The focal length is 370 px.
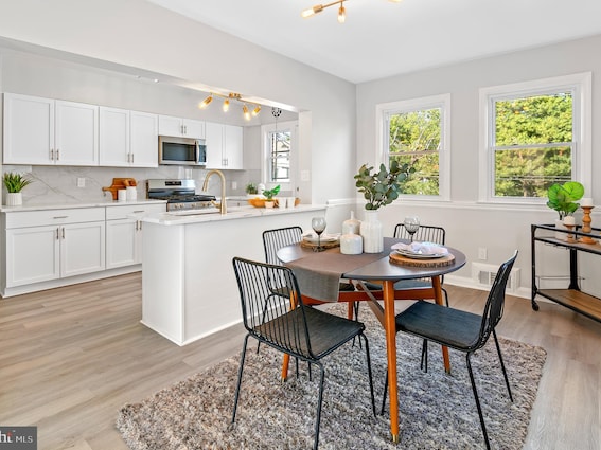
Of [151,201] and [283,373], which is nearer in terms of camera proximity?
[283,373]

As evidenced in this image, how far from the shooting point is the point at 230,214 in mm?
3282

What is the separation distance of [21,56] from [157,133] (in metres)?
1.75

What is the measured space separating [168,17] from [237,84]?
79 centimetres

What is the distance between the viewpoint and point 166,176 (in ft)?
19.8

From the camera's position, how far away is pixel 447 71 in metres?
4.42

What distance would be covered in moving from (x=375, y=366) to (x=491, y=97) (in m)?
3.36

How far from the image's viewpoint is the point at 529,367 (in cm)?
245

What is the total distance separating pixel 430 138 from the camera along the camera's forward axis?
469cm

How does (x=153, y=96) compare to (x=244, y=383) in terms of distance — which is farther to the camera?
(x=153, y=96)

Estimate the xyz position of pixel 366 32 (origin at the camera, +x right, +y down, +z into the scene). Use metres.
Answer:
(0.61, -1.80, 3.47)

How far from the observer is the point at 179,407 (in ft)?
6.66

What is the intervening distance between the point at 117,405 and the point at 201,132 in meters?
4.84

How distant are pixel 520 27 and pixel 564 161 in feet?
4.67

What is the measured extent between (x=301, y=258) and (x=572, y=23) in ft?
10.8

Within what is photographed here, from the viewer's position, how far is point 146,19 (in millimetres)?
2788

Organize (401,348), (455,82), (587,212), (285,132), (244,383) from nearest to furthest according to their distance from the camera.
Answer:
(244,383) → (401,348) → (587,212) → (455,82) → (285,132)

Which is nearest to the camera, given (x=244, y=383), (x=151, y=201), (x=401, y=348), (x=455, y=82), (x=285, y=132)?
(x=244, y=383)

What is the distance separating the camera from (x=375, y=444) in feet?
5.71

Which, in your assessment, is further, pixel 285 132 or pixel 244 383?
pixel 285 132

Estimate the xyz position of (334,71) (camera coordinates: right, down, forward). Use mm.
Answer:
(417, -1888, 4579)

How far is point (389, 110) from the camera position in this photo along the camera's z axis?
4941mm

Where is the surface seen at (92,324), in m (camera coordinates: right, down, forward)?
(-1.81, 0.87, 3.26)
